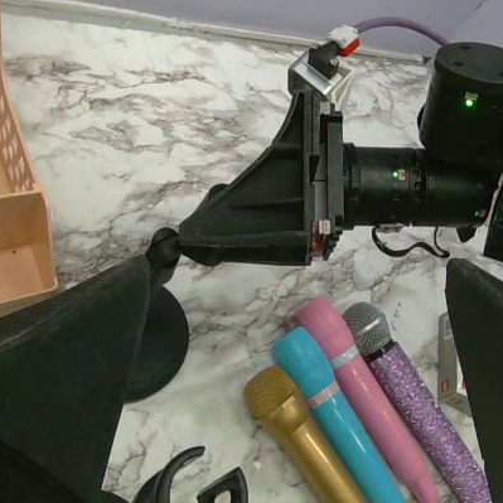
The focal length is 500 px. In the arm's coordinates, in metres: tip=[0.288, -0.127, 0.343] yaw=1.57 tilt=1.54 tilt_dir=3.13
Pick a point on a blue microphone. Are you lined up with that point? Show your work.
Blue microphone: pixel (296, 352)
Spot straight below the gripper: (90, 461)
Error right in the image ≈ 0.151 m
Error up in the image ≈ 0.103 m
Image right, in the arm's axes = (cos(yaw), sin(yaw)) = (cos(1.57), sin(1.57)) = (0.001, 1.000)
Image up, in the arm's axes = (-sin(yaw), cos(yaw)) = (-1.000, 0.001)
Move = error right * image right + error up * image up = 0.151 * (0.001, 1.000) + 0.103 * (-1.000, 0.001) = (-0.103, 0.151) m
Target = tip + move = (0.288, -0.127) + (-0.103, 0.151) = (0.185, 0.024) m
Length of the move = sqrt((-0.103)^2 + 0.151^2) = 0.183 m
Lined up (within 0.02 m)? 0.183 >= 0.02, so no
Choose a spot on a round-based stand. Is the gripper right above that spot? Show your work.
Round-based stand: pixel (165, 338)
Spot straight below the gripper: (90, 461)
Error right in the image ≈ 0.033 m
Error up in the image ≈ 0.100 m
Image right, in the arm's axes = (cos(yaw), sin(yaw)) = (cos(1.57), sin(1.57)) = (0.001, 1.000)
Image up, in the arm's axes = (-sin(yaw), cos(yaw)) = (-1.000, 0.001)
Move = error right * image right + error up * image up = 0.033 * (0.001, 1.000) + 0.100 * (-1.000, 0.001) = (-0.100, 0.033) m
Target = tip + move = (0.288, -0.127) + (-0.100, 0.033) = (0.188, -0.094) m
Length of the move = sqrt((-0.100)^2 + 0.033^2) = 0.105 m
Lined up (within 0.02 m)? 0.105 >= 0.02, so no
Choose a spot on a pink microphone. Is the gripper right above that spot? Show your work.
Pink microphone: pixel (319, 317)
Spot straight below the gripper: (90, 461)
Error right in the image ≈ 0.176 m
Error up in the image ≈ 0.145 m
Image right, in the arm's axes = (cos(yaw), sin(yaw)) = (cos(1.57), sin(1.57)) = (0.001, 1.000)
Image up, in the arm's axes = (-sin(yaw), cos(yaw)) = (-1.000, 0.001)
Move = error right * image right + error up * image up = 0.176 * (0.001, 1.000) + 0.145 * (-1.000, 0.001) = (-0.145, 0.176) m
Target = tip + move = (0.288, -0.127) + (-0.145, 0.176) = (0.143, 0.049) m
Length of the move = sqrt((-0.145)^2 + 0.176^2) = 0.228 m
Lined up (within 0.02 m)? 0.228 >= 0.02, so no
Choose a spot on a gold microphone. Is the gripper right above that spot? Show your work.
Gold microphone: pixel (277, 402)
Spot straight below the gripper: (90, 461)
Error right in the image ≈ 0.133 m
Error up in the image ≈ 0.053 m
Image right, in the arm's axes = (cos(yaw), sin(yaw)) = (cos(1.57), sin(1.57)) = (0.001, 1.000)
Image up, in the arm's axes = (-sin(yaw), cos(yaw)) = (-1.000, 0.001)
Move = error right * image right + error up * image up = 0.133 * (0.001, 1.000) + 0.053 * (-1.000, 0.001) = (-0.053, 0.133) m
Target = tip + move = (0.288, -0.127) + (-0.053, 0.133) = (0.235, 0.006) m
Length of the move = sqrt((-0.053)^2 + 0.133^2) = 0.143 m
Lined up (within 0.02 m)? 0.143 >= 0.02, so no
